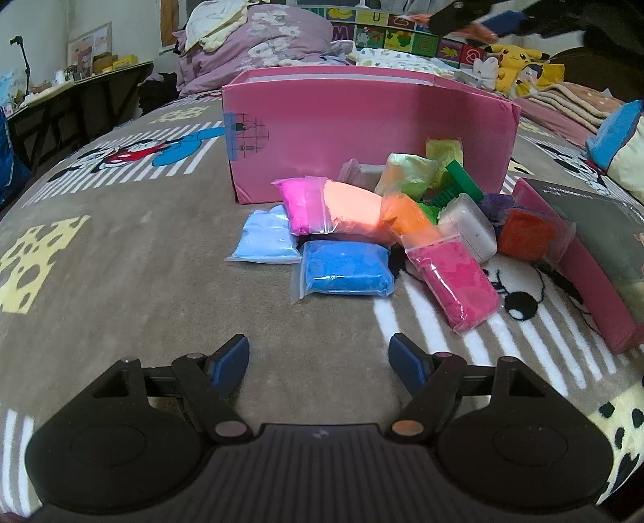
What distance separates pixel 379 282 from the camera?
0.564 ft

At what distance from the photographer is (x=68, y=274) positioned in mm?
182

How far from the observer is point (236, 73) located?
953 millimetres

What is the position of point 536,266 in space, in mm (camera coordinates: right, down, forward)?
(179, -1, 201)

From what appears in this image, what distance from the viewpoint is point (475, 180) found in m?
0.27

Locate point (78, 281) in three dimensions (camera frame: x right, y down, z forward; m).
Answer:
(-0.186, 0.010, 0.177)

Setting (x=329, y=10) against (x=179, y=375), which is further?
(x=329, y=10)

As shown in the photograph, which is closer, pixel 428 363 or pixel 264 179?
pixel 428 363

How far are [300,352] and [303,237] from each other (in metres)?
0.09

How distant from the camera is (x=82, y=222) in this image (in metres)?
0.24

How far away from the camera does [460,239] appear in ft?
0.62

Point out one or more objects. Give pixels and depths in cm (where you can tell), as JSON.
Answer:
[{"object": "plush toy", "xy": [519, 64], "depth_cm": 115.8}, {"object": "red-orange bag", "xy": [527, 237], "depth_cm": 19.1}, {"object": "green block", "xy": [464, 181], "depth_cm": 22.5}, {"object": "light blue bag", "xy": [264, 241], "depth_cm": 20.0}, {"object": "magenta bag", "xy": [455, 283], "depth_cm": 16.1}, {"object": "pink box lid", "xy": [592, 281]}]

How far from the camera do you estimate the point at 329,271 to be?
17.3cm

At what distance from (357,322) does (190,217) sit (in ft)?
0.56

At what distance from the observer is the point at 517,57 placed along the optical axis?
1.17 m

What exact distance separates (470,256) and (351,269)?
79 mm

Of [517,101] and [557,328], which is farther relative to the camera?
[517,101]

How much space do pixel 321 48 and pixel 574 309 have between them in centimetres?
133.8
